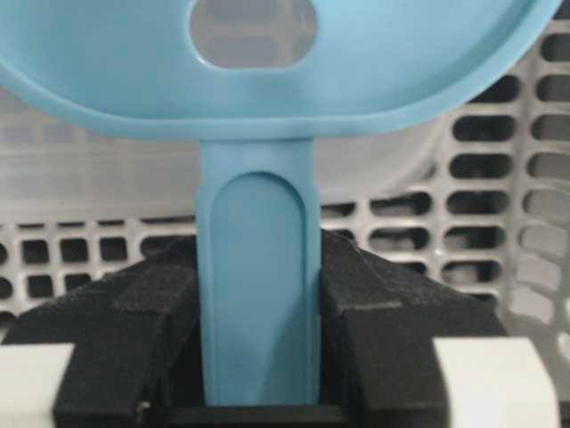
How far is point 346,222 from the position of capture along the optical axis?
214 millimetres

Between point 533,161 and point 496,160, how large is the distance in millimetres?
13

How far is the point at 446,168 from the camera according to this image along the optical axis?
0.681ft

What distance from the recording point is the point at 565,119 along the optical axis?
7.73 inches

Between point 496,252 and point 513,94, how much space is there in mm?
60

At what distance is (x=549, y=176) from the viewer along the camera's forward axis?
0.206 meters

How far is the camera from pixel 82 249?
21.9 cm

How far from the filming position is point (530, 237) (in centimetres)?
21.6

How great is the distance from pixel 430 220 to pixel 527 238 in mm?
39

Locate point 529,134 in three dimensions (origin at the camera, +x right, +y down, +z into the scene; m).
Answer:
(0.091, -0.027, 0.203)

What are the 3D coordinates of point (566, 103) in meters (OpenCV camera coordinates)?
(0.101, -0.037, 0.194)

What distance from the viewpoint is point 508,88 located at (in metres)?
0.201

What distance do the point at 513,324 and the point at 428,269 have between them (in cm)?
4.1

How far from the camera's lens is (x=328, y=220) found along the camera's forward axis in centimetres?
21.6

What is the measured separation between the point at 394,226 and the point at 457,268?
34mm

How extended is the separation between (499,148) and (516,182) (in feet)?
0.050

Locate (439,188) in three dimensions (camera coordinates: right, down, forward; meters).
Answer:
(0.061, -0.008, 0.210)

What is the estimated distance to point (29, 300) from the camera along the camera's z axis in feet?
0.712
